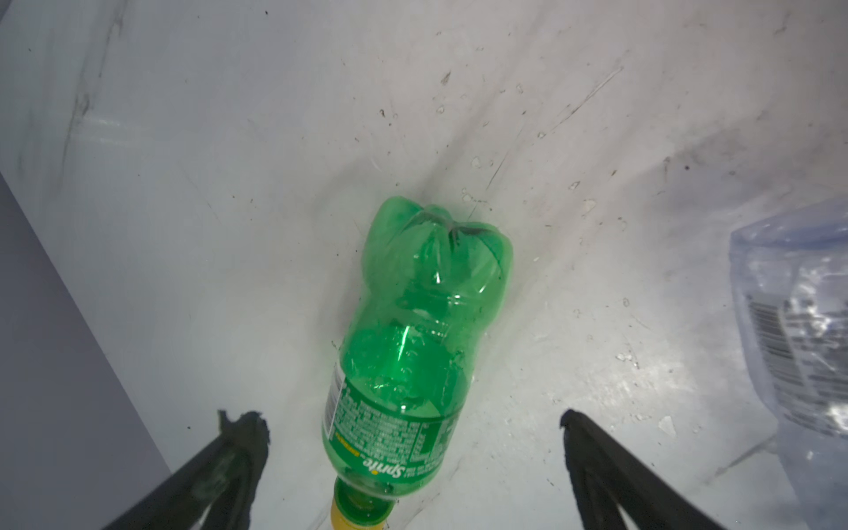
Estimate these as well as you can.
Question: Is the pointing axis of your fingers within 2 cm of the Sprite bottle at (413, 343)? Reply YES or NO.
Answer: YES

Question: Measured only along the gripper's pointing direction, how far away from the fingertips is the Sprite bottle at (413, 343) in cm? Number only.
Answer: 3

